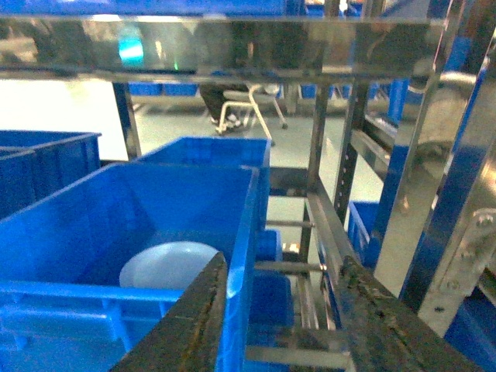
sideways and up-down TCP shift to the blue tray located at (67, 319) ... 17cm left, 16cm down.
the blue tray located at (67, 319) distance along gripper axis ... 10cm.
